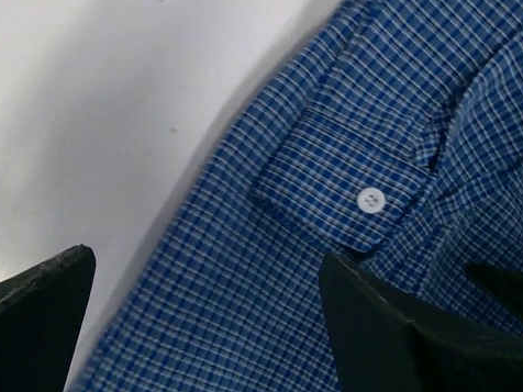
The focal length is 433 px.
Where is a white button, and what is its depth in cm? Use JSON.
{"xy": [370, 201], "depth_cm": 21.9}
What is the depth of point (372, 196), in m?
0.219
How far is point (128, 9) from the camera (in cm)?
20.7
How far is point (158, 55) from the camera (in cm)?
21.4
